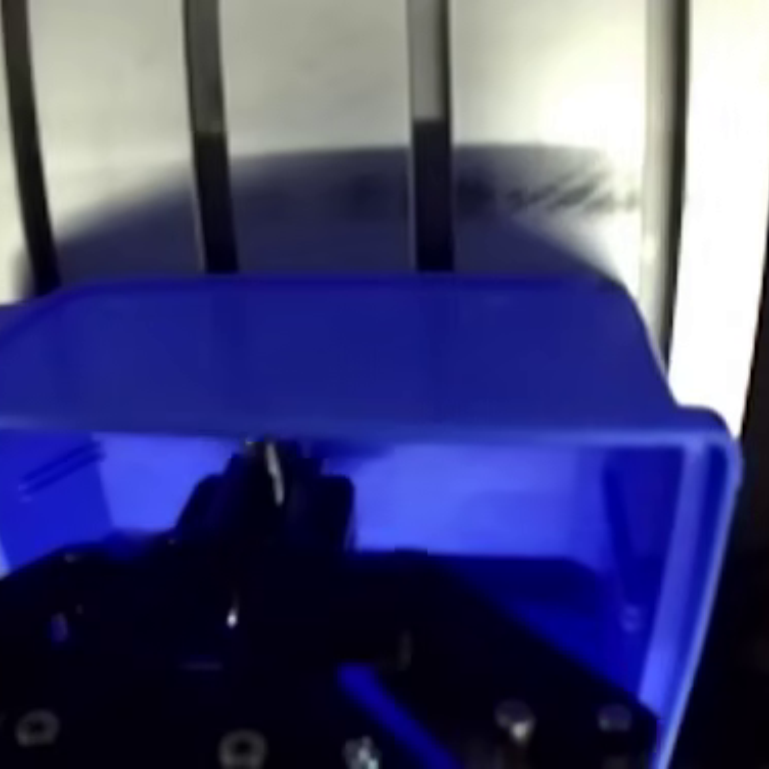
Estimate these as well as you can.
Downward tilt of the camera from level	66 degrees
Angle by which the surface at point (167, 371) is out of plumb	2 degrees
